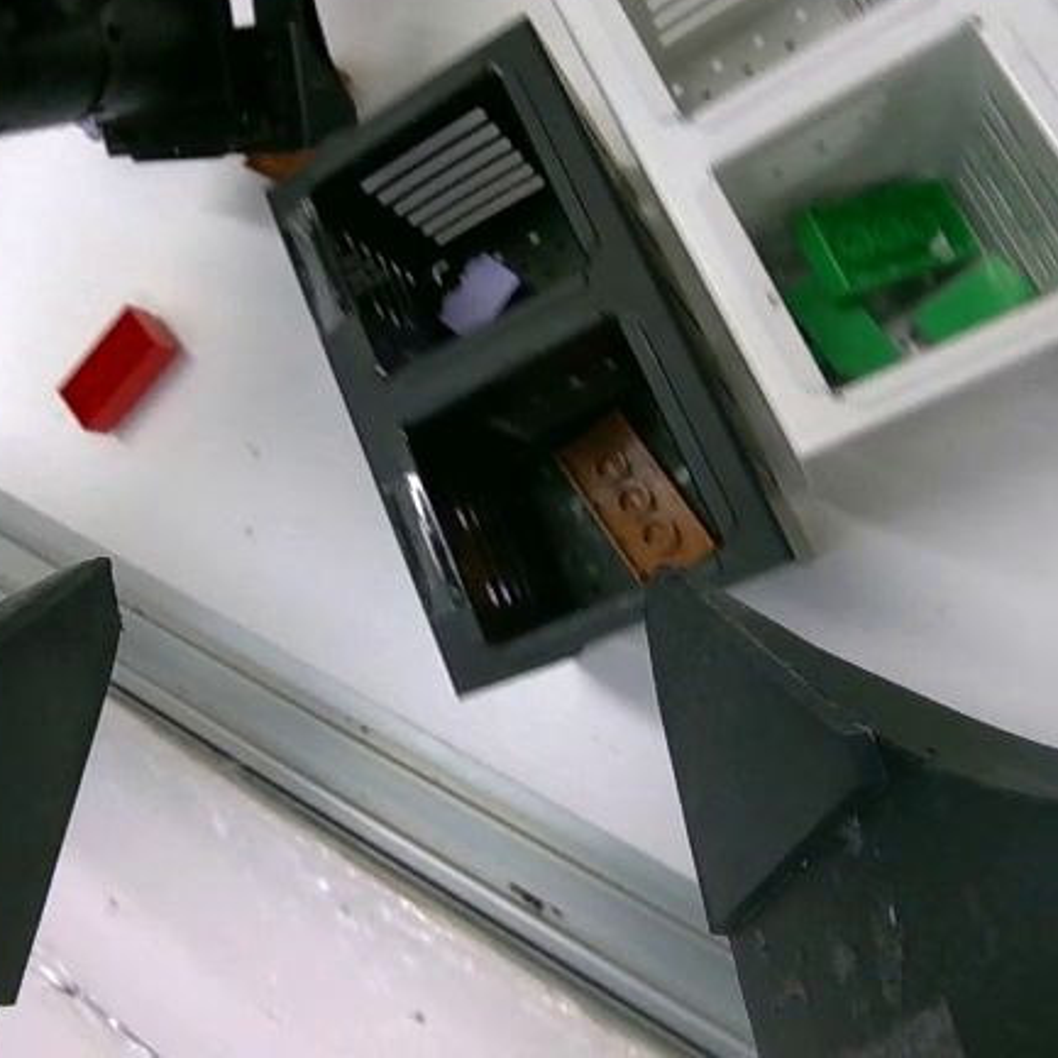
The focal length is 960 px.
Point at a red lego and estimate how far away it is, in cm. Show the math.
Location: (135, 350)
Endpoints: (78, 422), (160, 322)
Span in the image = √((160 - 78)² + (422 - 322)²) = 129 px
True span ≈ 7.0 cm
Distance = focal length · true span / span in the image = 960 · 7.0 / 129 = 52.1 cm
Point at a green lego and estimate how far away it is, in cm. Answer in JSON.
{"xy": [900, 233], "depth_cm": 31.9}
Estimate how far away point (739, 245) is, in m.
0.266
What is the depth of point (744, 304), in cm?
26.4
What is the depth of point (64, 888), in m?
0.504
